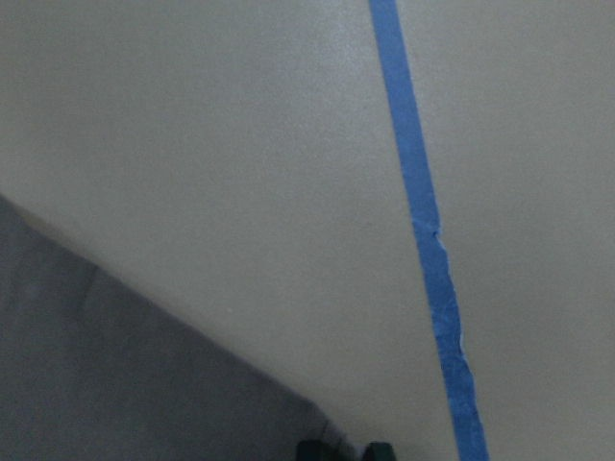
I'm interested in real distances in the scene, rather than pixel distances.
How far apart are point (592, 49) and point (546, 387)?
0.417 ft

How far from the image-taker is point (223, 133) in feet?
0.556

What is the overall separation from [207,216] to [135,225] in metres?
0.027

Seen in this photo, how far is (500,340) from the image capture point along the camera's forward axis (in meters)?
0.157

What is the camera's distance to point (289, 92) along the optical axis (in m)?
0.170

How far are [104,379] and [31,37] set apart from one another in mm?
137

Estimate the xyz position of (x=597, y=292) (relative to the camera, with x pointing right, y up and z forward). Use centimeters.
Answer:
(10.2, -2.3, 15.7)

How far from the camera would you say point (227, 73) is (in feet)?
0.565

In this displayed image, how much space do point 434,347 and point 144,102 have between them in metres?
0.142

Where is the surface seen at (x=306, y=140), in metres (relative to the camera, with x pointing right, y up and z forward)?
(-0.001, 0.033, 0.168)

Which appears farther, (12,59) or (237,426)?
(12,59)

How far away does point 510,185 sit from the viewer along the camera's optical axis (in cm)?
16.3

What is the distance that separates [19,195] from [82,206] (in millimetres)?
25

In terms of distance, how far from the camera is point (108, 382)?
158 mm

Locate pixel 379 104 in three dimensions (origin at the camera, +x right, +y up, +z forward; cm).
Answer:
(2.7, 4.7, 16.9)

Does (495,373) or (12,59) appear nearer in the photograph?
(495,373)

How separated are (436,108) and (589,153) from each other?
0.191 feet

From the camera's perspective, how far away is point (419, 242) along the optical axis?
6.37 inches

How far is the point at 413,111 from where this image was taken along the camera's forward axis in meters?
0.168

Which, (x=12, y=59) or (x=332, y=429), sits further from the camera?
(x=12, y=59)

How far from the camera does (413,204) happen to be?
164 mm
